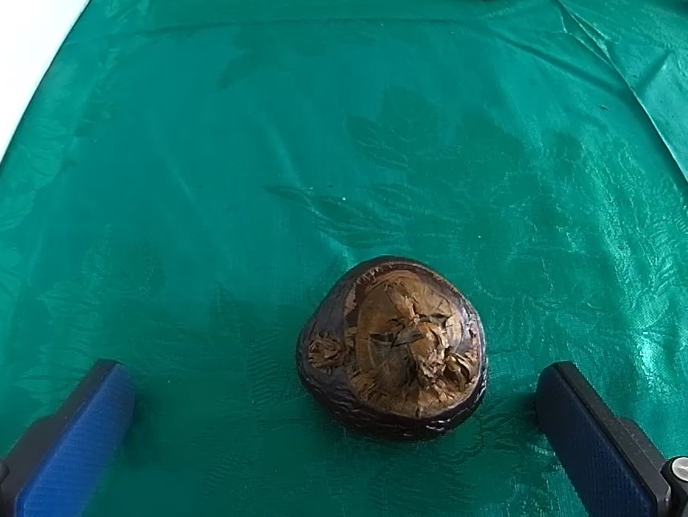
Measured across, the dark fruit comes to 40 millimetres.
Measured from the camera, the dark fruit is 94 millimetres away.
